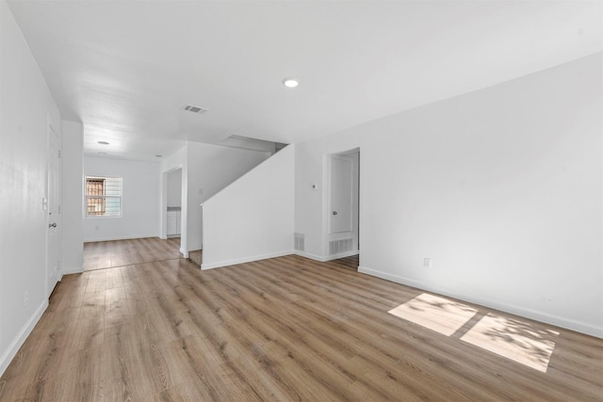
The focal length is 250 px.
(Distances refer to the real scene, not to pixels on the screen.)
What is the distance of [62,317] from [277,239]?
140 inches

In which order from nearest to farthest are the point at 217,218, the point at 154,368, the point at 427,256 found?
the point at 154,368
the point at 427,256
the point at 217,218

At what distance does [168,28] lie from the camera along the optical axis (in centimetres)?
194

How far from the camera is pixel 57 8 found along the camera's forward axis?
1755mm

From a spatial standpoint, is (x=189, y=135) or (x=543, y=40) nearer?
(x=543, y=40)

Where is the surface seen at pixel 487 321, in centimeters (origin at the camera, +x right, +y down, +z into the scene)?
(190, 123, 261)

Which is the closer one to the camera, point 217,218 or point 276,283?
point 276,283

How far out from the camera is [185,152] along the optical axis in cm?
586

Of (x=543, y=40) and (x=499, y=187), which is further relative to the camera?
(x=499, y=187)

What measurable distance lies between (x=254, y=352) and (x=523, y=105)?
11.7ft

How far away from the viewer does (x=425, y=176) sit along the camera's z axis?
3.54 m

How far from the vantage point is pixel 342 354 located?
2.04 m

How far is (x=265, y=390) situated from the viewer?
165cm

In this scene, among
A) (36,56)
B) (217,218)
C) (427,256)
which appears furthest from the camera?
(217,218)

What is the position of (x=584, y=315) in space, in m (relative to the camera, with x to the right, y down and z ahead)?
(2.62, 1.07, 2.36)

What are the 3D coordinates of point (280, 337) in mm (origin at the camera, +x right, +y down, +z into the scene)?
(-191, 1233, 2301)

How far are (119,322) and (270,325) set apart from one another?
1532 millimetres

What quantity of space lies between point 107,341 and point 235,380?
132 cm

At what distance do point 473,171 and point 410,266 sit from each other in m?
1.52

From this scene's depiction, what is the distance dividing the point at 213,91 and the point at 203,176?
3125 millimetres

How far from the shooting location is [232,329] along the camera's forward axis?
2.43 meters

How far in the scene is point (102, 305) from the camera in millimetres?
2998

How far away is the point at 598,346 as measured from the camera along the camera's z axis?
2135 millimetres
